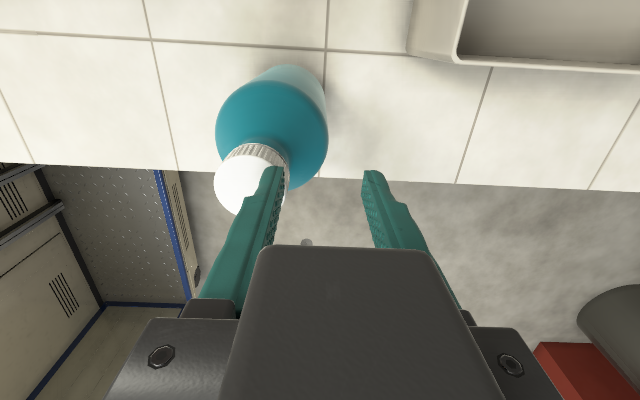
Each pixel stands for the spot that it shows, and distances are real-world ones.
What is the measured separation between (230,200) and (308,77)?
8.06 inches

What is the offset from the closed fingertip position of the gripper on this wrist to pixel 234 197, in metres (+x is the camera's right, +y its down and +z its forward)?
(-0.054, 0.010, 0.006)

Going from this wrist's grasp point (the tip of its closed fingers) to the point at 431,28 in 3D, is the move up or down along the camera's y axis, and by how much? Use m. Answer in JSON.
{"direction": "up", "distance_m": 0.156}

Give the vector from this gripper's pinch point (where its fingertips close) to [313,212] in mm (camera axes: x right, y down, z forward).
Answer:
(-27, 59, 932)

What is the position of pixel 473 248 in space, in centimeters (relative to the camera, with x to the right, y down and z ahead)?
(64.0, 20.2, 118.9)

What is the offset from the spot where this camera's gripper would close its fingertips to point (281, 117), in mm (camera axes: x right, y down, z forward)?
(-31, -50, 43)

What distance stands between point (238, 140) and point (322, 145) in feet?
0.227

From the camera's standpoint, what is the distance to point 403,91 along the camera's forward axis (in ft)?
1.279

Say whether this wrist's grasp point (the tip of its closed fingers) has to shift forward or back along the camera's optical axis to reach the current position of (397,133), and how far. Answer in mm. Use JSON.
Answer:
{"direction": "forward", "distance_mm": 250}

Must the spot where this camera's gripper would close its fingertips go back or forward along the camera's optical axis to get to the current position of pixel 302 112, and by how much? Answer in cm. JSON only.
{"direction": "forward", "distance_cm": 5.4}

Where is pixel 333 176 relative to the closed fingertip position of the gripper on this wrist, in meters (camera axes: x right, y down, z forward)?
(0.019, -0.026, 0.285)

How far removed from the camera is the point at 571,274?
1.262 metres

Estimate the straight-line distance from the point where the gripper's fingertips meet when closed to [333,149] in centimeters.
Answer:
27.1

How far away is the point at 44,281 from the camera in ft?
2.784

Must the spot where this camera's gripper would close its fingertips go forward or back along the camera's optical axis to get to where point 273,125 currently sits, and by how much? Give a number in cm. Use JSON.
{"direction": "forward", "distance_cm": 3.9}

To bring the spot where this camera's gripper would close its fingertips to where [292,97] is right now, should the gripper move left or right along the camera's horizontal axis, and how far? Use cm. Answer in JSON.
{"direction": "left", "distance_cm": 2.3}

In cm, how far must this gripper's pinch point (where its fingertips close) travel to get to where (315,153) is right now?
7.3

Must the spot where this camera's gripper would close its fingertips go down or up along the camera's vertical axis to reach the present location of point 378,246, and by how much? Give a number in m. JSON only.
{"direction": "down", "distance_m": 0.031}

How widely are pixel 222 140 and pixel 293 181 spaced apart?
2.57 inches

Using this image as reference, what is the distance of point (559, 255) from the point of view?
1.208 meters
